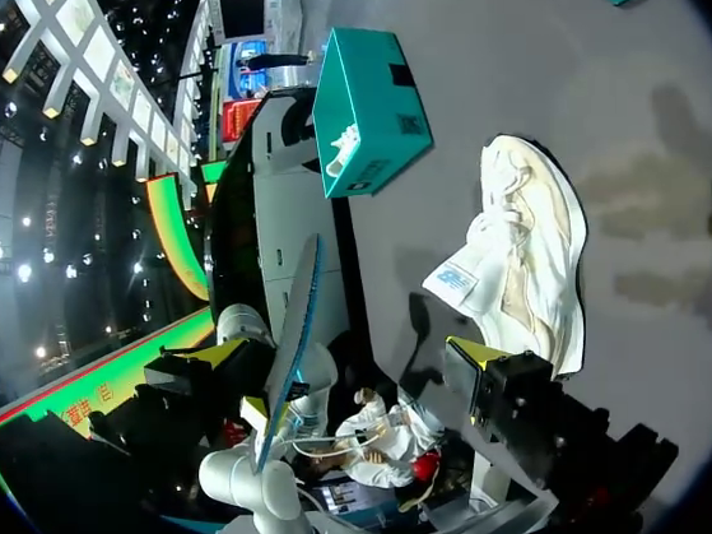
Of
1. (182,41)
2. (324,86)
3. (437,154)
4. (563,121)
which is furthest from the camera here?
(182,41)

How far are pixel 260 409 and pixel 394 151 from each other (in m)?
0.444

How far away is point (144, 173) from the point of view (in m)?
5.047

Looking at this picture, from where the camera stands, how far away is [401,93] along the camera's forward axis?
419 mm

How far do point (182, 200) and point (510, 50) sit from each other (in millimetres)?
7169

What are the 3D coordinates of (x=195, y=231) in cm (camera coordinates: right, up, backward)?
(-383.5, 79.6, -561.3)

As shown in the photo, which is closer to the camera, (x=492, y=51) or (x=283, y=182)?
(x=492, y=51)

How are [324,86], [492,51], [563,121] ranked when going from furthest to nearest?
[324,86] → [492,51] → [563,121]

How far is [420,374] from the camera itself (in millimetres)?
654

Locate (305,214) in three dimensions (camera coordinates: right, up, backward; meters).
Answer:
(-0.504, 0.515, -2.606)

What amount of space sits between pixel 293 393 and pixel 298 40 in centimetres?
606.7

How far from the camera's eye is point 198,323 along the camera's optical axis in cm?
582.3

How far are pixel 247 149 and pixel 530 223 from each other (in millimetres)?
2852

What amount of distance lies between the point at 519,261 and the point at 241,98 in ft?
24.766

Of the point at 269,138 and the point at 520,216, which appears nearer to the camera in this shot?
the point at 520,216

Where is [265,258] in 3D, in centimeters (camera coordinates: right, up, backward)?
(-86.8, 7.9, -249.7)

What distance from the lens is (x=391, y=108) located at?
1.353 ft

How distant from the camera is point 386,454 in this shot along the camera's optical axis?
1.212 metres

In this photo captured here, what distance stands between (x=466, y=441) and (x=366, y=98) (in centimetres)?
70.2

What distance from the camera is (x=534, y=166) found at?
8.21 inches

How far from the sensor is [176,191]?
5.370 meters

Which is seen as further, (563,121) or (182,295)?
(182,295)

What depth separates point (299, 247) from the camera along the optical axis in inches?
101.73
